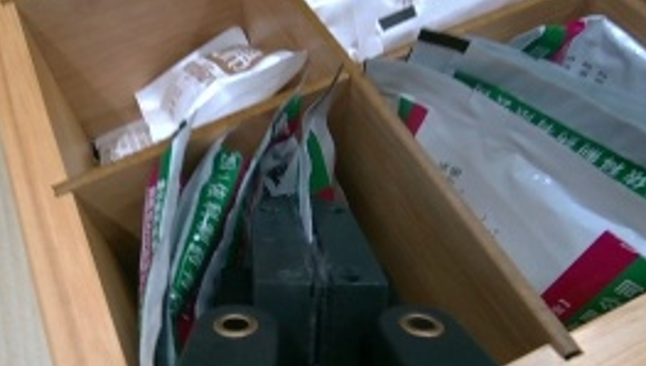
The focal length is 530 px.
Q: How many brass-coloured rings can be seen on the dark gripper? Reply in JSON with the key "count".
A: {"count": 2}
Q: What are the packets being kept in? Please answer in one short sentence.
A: They are in a wooden box divided into compartments.
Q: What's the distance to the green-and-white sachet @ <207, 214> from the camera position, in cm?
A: 9.4 centimeters
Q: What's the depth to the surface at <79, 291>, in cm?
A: 9.3 centimeters
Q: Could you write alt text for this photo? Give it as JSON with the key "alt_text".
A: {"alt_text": "A dark gripper reaches among silvery packets with green and magenta markings in a divided wooden box."}
